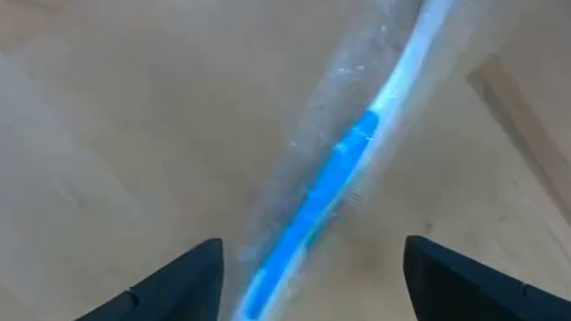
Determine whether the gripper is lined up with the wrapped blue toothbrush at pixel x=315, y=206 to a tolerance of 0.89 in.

yes

